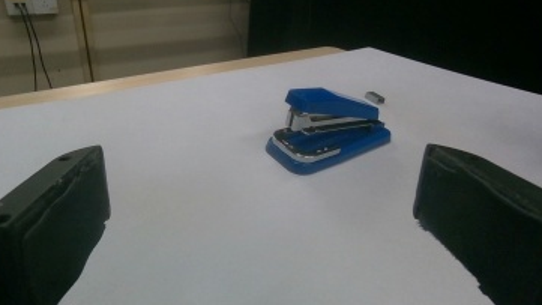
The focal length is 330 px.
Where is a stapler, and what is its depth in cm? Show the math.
Position in the image: (329, 129)
Opposite edges: (267, 145), (369, 103)
Apparent size = √((369 − 267)² + (145 − 103)²) = 110 px
Actual size ≈ 11.1 cm
Distance = focal length × actual size ÷ apparent size = 330 × 11.1 ÷ 110 = 33.3 cm
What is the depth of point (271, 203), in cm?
25.5
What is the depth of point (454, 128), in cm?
38.2
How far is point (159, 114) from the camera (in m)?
0.38
